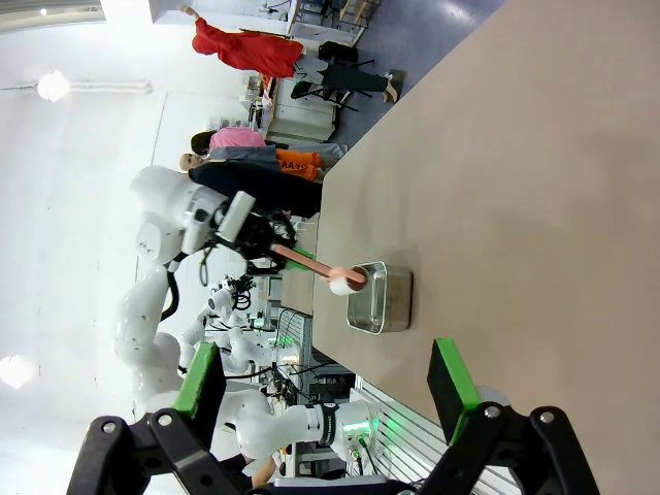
Straight-line distance, the desk at pixel (536, 206) to the spot at pixel (408, 42)?

3.05 metres

What's the z-distance of the desk at pixel (536, 206) from the camera?

0.37 metres

Camera distance of the spot at pixel (441, 274)?

0.55 metres

How far does the camera sit from the spot at pixel (145, 77)?

4.61 metres

Which is closer to the camera if you compare the spot at pixel (73, 365) and the spot at pixel (298, 305)?

the spot at pixel (298, 305)

Estimate how far from the lens the spot at pixel (322, 371) is.

2.27 metres

